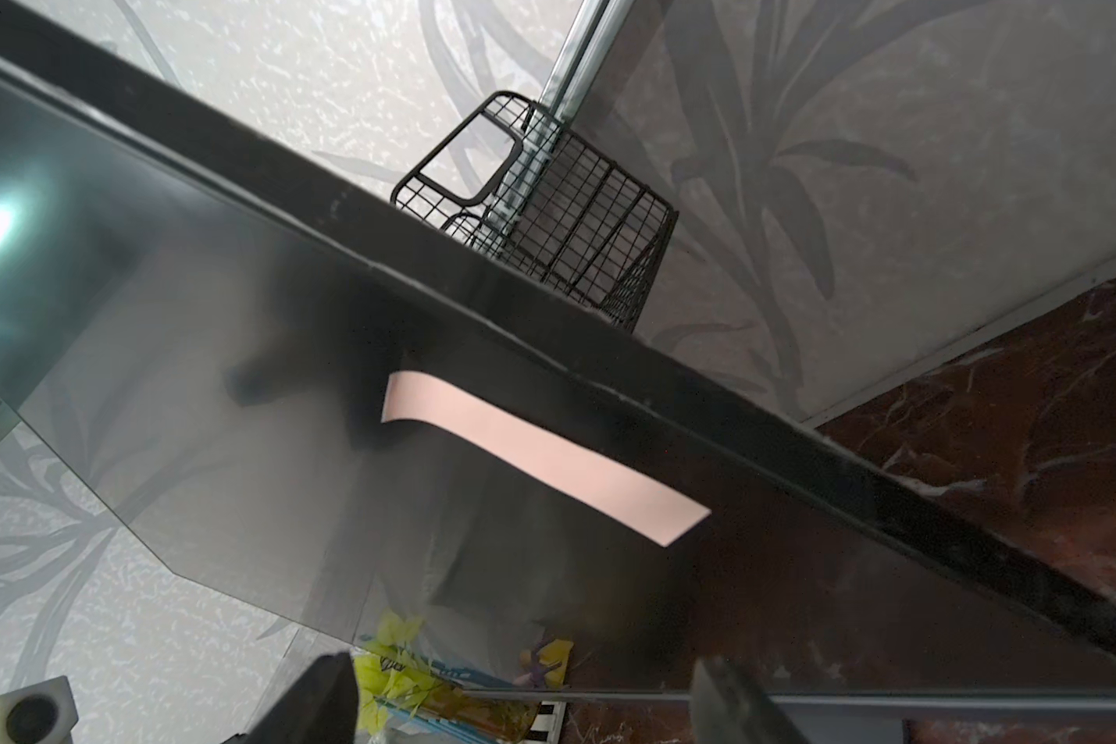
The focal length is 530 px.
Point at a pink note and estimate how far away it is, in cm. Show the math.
Pixel: (638, 500)
Edges: (388, 389), (693, 525)
Size in the image = √((693 - 388)² + (525 - 389)²) = 334 px
Real size ≈ 7.9 cm
Distance from the camera = focal length · real size / size in the image = 530 · 7.9 / 334 = 12.5 cm
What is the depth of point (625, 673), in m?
0.283
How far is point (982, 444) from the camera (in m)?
0.383
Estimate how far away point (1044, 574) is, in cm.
12.0
